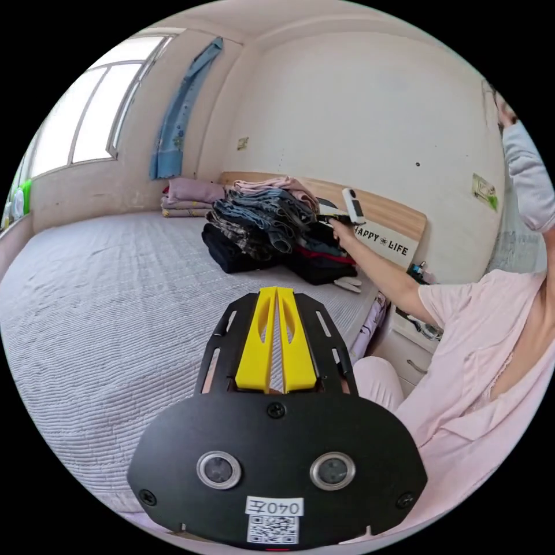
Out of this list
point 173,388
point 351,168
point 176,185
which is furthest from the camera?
point 176,185

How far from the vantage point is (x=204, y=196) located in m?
1.490

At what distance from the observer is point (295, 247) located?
80.5 centimetres

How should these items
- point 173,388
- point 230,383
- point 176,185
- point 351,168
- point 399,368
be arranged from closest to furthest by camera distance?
point 230,383 → point 173,388 → point 399,368 → point 351,168 → point 176,185

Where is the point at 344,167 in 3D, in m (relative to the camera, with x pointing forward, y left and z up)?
(0.976, -0.486, 0.849)

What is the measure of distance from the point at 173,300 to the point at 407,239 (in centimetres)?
125.3

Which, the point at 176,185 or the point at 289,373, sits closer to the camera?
the point at 289,373

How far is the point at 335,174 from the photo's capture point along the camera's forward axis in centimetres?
103.9

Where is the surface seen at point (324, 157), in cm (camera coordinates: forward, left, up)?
(103.7, -35.9, 98.8)

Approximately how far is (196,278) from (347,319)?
62.3cm

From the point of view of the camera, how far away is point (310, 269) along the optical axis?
807mm

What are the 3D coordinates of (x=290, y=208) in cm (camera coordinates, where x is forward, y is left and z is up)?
(63.5, -4.7, 30.8)

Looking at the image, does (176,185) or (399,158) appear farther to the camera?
(176,185)

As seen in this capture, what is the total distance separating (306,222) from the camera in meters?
0.702

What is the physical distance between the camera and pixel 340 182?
1034mm

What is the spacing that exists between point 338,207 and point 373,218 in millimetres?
267

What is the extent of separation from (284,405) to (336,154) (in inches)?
57.10

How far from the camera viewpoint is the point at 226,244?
2.393 ft

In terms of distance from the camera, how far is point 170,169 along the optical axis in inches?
50.65

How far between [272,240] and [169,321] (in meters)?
0.481

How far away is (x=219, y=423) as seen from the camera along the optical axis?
39 millimetres

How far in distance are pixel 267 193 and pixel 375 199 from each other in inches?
30.40

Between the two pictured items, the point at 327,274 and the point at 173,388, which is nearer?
the point at 173,388
